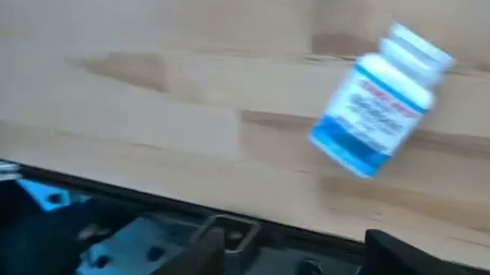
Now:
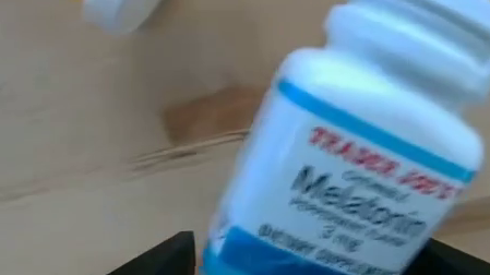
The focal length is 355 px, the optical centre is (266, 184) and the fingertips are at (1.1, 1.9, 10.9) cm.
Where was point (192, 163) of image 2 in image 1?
[317, 64]
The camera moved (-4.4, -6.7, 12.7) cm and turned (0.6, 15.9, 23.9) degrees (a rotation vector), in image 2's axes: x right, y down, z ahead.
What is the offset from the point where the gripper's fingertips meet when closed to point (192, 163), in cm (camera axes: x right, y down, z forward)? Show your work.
Match in image 1: (317, 64)
Lens distortion: small
Corrected for the turn = (317, 64) rotated by (-0.6, -15.9, -23.9) degrees = (167, 76)
Shift in y = 76 - 163 = -87 px
Pixels from centre = 76 - 184 = -108 px
Depth = (focal length * move down - pixels from centre * move ahead) / shift = (355 * (-6.7) - (-108) * 12.7) / (-87) = (-2378.5 - (-1371.6)) / (-87) = -1006.9 / (-87) = 11.6 cm
Right of the camera = (x - centre x) * depth / focal length = (192 - 266) * 11.6 / 355 = -2.4 cm
Down from the camera = (y - centre y) * depth / focal length = (163 - 184) * 11.6 / 355 = -0.7 cm
Offset = (right, down, depth) - fingertips = (-2.4, -0.7, 11.6) - (1.1, 1.9, 10.9) = (-3.5, -2.6, 0.7) cm
Between the fingers? no
